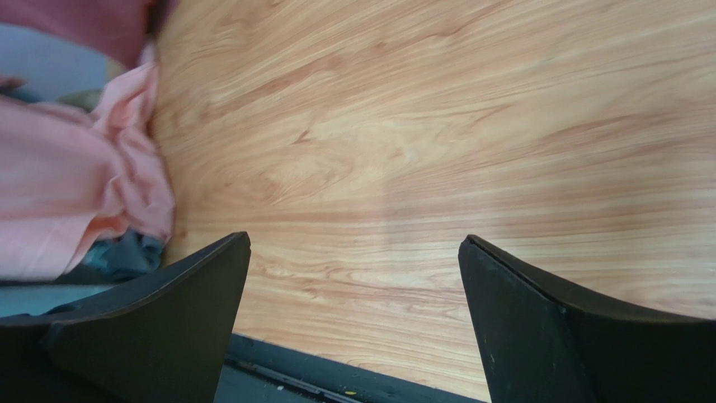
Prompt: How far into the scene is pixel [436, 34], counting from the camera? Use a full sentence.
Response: Pixel [436, 34] appears at a camera distance of 25.1cm.

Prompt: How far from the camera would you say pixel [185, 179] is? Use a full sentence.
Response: Pixel [185, 179] is at a depth of 47.8cm.

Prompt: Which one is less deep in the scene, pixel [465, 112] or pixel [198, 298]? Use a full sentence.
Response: Of pixel [465, 112] and pixel [198, 298], nearest the camera position is pixel [198, 298].

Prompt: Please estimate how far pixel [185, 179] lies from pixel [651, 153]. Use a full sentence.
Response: A string stretched from pixel [185, 179] to pixel [651, 153] would measure 47.8cm.

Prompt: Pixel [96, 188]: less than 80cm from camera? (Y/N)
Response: Y

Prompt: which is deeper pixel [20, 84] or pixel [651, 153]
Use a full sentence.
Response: Of the two, pixel [20, 84] and pixel [651, 153], the farther is pixel [20, 84].

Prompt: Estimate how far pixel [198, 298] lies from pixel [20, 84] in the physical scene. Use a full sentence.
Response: Pixel [198, 298] lies at a distance from pixel [20, 84] of about 63.3cm.

